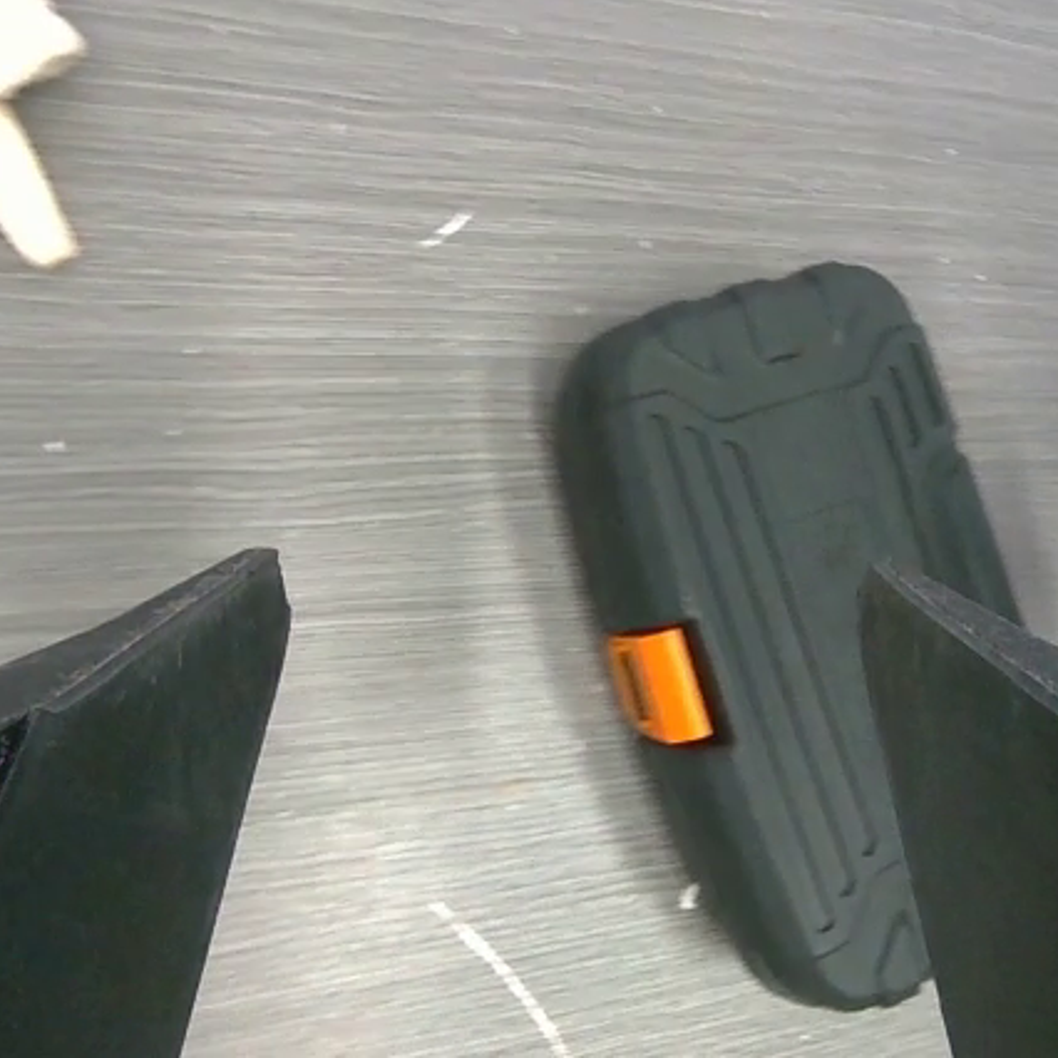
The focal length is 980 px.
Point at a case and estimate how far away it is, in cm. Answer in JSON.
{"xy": [795, 612], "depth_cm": 32.7}
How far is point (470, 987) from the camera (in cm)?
33.3
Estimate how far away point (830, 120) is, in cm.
45.1
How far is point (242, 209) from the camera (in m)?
0.354
